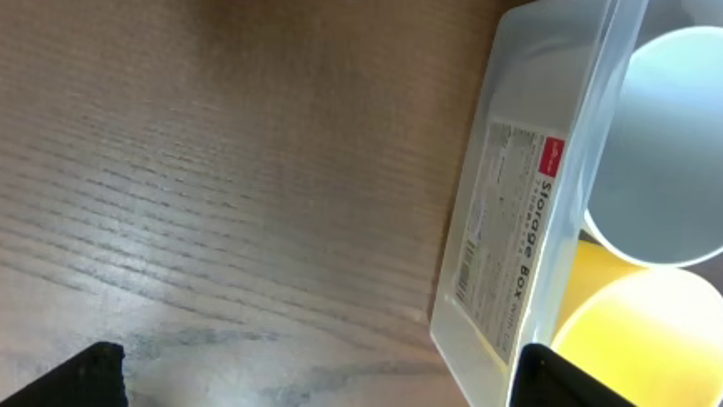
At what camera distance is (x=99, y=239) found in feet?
0.738

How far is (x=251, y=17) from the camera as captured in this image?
0.714ft

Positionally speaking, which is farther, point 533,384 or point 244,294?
point 244,294

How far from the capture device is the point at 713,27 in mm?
170

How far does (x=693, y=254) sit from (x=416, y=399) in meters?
0.151

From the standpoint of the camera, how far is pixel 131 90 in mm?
213

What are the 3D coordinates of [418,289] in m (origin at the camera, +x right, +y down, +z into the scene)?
(0.027, 0.042, 0.271)

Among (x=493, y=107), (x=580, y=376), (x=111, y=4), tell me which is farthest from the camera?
(x=493, y=107)

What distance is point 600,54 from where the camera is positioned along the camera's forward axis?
6.14 inches

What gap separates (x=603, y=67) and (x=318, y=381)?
0.192 m

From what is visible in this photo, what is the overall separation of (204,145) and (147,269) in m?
0.061

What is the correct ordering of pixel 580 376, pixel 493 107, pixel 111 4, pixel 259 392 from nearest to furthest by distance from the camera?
pixel 580 376, pixel 111 4, pixel 493 107, pixel 259 392

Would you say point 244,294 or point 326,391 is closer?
point 244,294

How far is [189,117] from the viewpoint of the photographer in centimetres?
22.2

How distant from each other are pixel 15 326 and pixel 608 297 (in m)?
0.237

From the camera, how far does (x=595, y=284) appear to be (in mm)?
187

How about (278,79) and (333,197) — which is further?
(333,197)

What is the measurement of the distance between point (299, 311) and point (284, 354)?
0.077 ft

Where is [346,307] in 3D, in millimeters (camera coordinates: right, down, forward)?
(-8, 50, 264)

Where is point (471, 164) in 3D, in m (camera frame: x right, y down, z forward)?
(0.049, -0.018, 0.250)

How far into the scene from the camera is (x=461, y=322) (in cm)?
22.8

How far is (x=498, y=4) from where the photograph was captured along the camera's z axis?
243 mm

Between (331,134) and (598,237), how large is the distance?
0.115m
